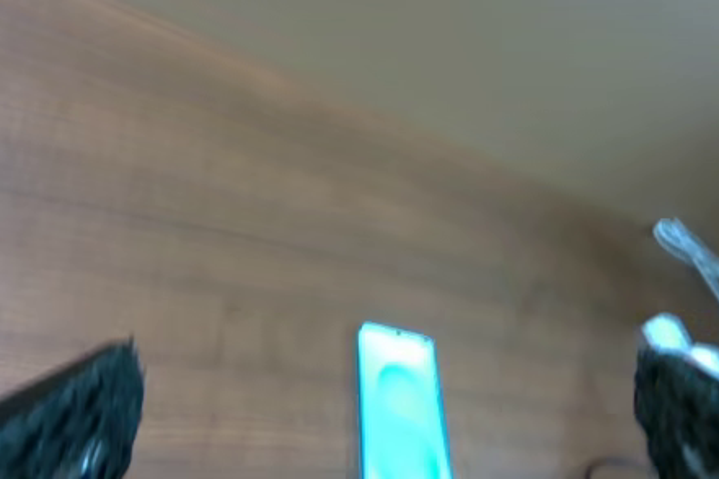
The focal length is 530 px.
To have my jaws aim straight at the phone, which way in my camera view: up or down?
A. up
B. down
B. down
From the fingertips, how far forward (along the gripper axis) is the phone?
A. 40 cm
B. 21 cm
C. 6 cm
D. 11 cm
B. 21 cm
